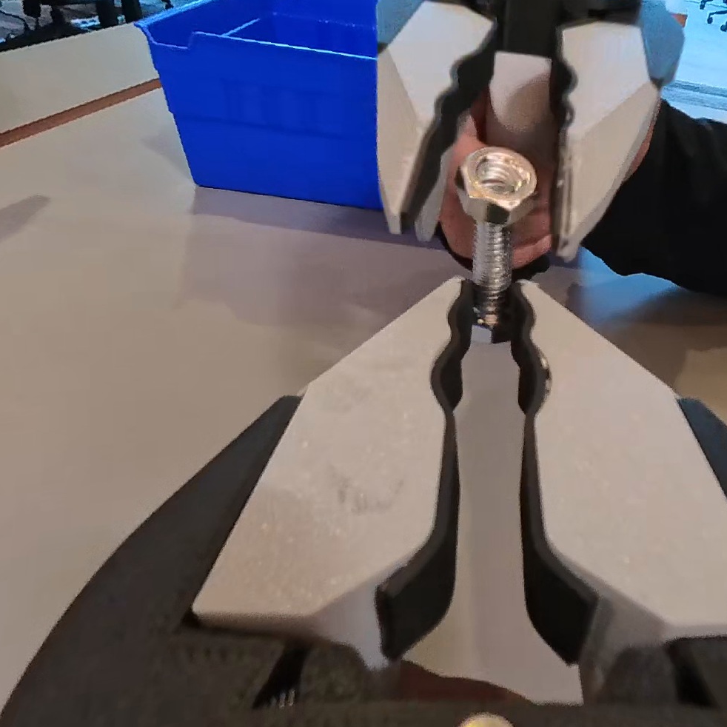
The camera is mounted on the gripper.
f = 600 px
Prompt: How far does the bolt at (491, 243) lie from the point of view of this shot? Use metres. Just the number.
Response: 0.127

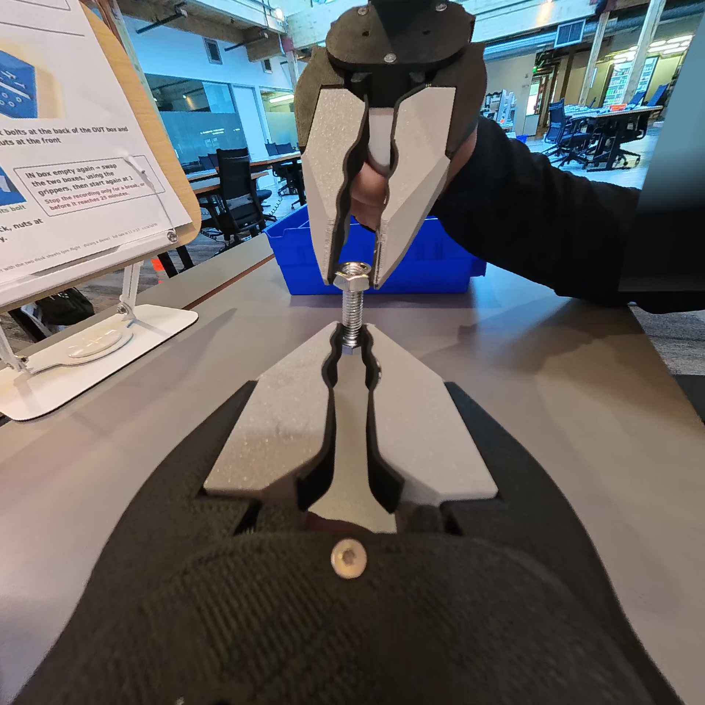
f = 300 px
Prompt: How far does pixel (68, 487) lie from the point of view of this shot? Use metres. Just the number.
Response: 0.227

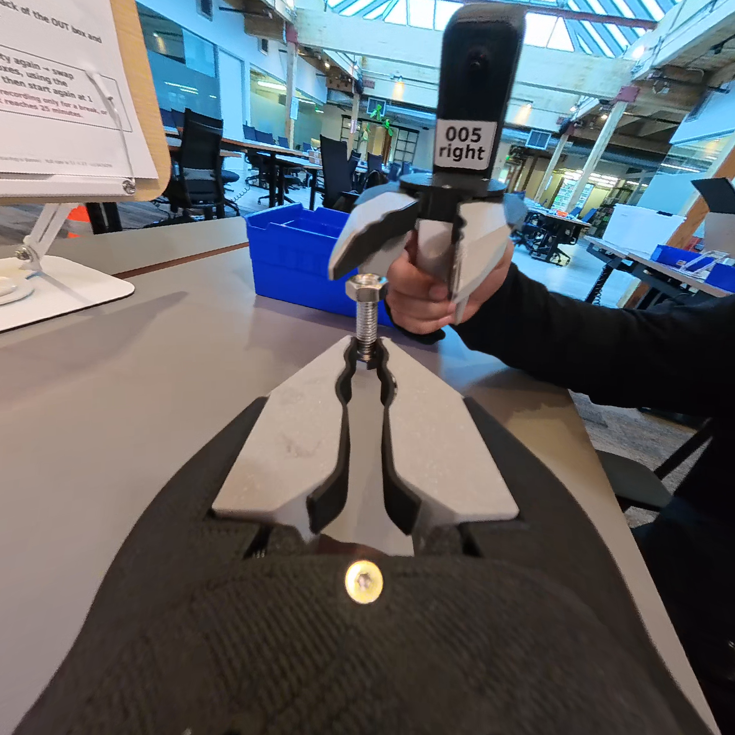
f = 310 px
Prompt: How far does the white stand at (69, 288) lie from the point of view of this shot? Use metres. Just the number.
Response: 0.350

